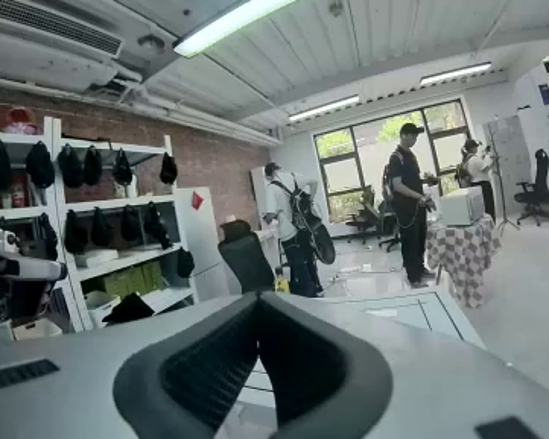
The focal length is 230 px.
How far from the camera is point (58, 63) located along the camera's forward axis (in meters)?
1.133

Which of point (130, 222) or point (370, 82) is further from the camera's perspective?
point (370, 82)

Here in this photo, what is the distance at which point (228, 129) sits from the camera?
12.307 ft

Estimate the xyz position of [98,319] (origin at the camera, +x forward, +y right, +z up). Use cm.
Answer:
(129.1, -116.5, -72.7)

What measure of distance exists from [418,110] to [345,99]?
2577mm

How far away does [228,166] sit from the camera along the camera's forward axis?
4.114 metres

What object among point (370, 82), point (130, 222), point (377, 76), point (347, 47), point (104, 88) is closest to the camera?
point (130, 222)

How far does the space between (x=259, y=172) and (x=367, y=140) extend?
2761 millimetres

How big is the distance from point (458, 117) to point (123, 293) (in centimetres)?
677.4

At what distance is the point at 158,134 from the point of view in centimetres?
269.0

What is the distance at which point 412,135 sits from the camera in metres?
2.225

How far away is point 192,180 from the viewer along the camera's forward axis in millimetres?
3204

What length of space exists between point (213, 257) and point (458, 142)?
18.691 feet

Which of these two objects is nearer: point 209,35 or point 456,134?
point 209,35

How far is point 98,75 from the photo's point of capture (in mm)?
1479

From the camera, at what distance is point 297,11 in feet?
5.554

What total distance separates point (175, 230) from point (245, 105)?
2780 millimetres

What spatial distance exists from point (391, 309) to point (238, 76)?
3.099 meters

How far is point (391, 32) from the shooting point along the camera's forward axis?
2.170 metres

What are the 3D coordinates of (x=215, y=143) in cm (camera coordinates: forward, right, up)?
(379.2, -103.4, 131.4)

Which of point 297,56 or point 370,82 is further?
point 370,82

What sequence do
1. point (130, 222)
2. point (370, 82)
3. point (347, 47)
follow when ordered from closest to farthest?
point (130, 222) → point (347, 47) → point (370, 82)

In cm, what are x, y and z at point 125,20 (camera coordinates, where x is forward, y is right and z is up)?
(128.5, -126.7, 166.2)
